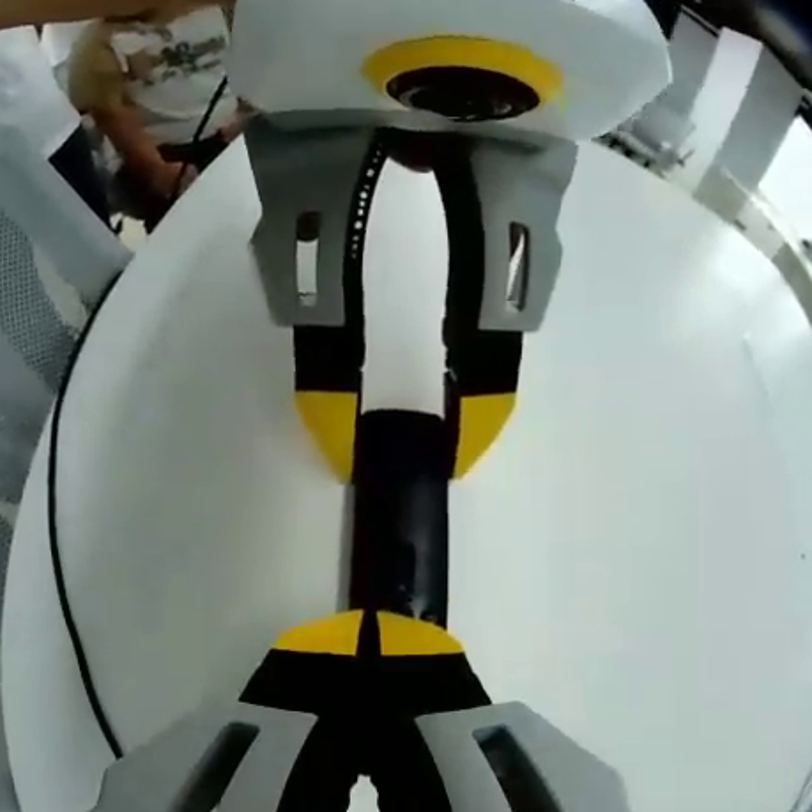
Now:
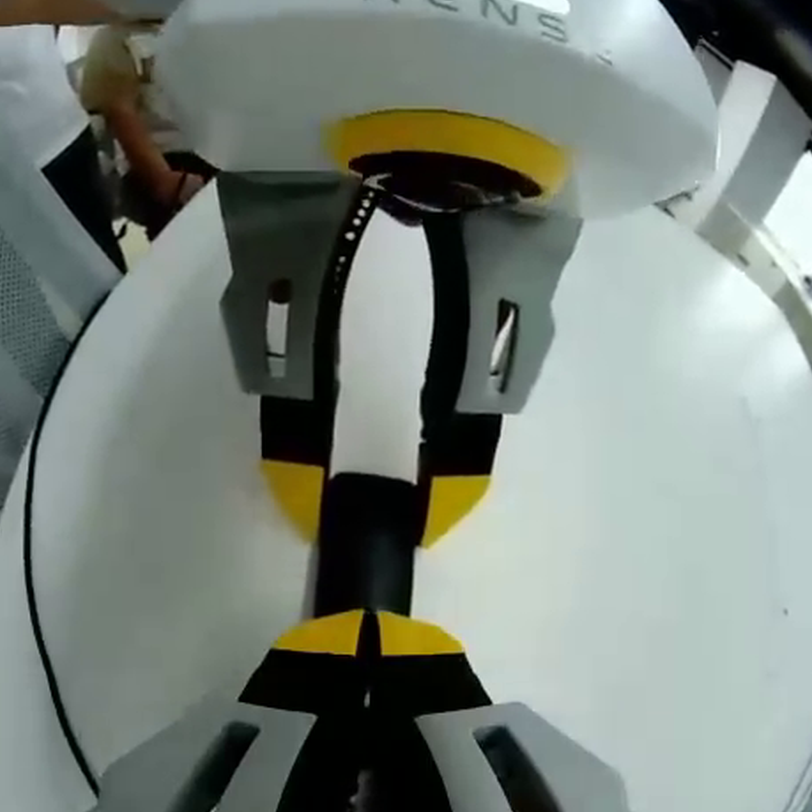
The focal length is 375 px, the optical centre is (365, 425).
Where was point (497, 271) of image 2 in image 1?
[506, 196]
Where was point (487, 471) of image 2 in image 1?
[512, 388]
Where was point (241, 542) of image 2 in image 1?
[273, 492]
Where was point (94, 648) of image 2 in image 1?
[123, 620]
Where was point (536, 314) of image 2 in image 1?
[544, 236]
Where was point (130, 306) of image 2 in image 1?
[143, 282]
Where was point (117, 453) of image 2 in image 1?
[140, 419]
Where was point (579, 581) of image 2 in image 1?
[608, 515]
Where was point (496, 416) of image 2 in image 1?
[516, 334]
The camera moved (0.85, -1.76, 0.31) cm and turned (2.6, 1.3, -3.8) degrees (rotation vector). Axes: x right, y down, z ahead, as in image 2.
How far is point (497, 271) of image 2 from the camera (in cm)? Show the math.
Same point in image 1: (506, 196)
Lens distortion: too large to triangulate
Estimated depth ≈ 8.3 cm
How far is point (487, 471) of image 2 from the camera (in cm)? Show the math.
Same point in image 1: (512, 388)
Lens distortion: too large to triangulate
Estimated depth ≈ 11.7 cm
